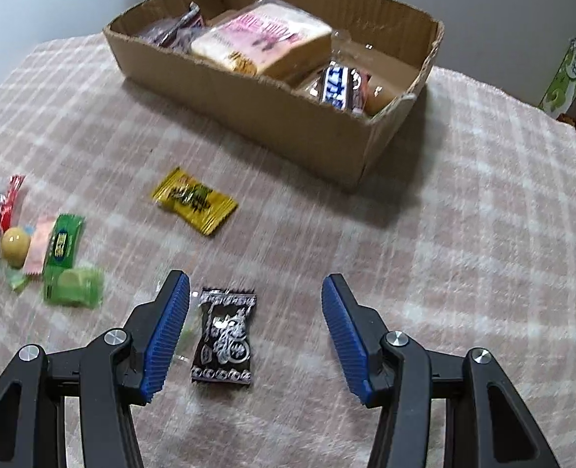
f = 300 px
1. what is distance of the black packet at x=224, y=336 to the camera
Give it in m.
About 0.138 metres
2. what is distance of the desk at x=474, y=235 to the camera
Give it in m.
About 0.172 metres
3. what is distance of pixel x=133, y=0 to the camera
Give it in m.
About 0.518 metres
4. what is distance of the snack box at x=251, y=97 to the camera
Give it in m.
About 0.155 metres
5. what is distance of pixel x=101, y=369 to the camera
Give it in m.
About 0.060 metres
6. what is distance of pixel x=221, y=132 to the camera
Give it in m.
About 0.207 metres
